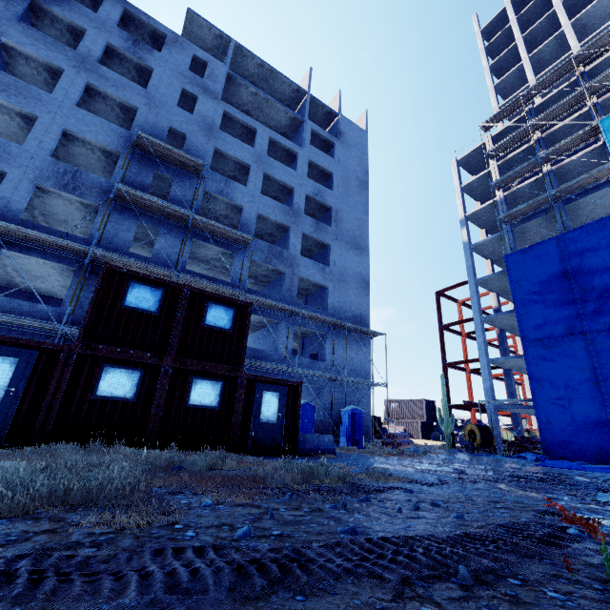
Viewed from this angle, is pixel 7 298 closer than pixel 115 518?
No

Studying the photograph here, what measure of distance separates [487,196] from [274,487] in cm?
4097

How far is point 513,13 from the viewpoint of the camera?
3944 centimetres

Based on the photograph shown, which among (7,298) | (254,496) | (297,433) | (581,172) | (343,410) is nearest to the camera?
(254,496)

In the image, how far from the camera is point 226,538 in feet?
9.16

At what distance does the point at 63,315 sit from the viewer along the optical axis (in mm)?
14844

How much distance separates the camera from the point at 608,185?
23.3m

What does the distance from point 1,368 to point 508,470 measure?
17.2 meters

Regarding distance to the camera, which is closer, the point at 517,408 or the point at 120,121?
the point at 120,121

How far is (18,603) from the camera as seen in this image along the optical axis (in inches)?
65.4

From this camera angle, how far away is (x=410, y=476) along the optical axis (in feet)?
26.1

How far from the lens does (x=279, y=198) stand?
27984mm

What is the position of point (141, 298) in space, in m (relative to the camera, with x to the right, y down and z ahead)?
(-5.14, -0.19, 9.59)

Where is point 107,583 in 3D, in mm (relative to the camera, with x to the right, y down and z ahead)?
(-1210, 1706, 1866)

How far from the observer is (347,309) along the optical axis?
2528 centimetres

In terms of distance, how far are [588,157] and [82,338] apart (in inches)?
1455

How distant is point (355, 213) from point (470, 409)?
2290 cm

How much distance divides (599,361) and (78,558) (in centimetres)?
2699

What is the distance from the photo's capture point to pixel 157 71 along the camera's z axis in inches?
853

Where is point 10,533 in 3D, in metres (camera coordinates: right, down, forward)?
(-2.48, 1.92, 2.57)

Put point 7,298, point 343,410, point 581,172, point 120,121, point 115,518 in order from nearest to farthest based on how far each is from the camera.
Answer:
point 115,518, point 7,298, point 343,410, point 120,121, point 581,172

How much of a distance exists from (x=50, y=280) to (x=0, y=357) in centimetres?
1407

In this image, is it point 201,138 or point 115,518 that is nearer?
point 115,518
